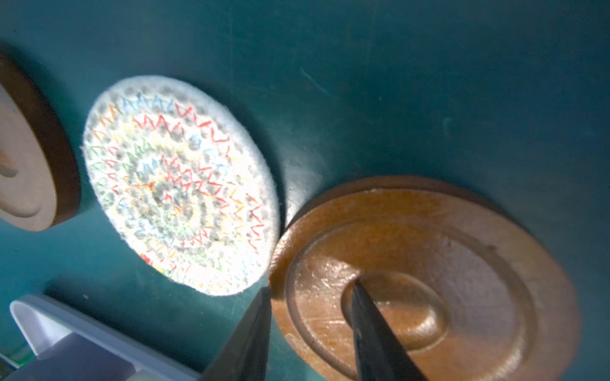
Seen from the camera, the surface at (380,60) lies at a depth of 66 mm.
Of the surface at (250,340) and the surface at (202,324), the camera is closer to the surface at (250,340).
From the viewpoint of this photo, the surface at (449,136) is 67 mm away.
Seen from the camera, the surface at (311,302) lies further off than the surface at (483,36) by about 42 mm.
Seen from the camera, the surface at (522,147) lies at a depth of 63 mm.
